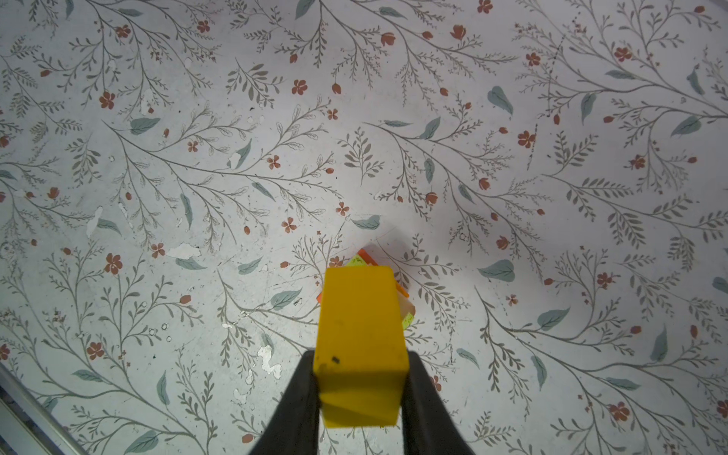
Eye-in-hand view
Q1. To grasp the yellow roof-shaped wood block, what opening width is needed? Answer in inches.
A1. 1.1

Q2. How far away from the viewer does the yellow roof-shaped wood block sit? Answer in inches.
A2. 3.0

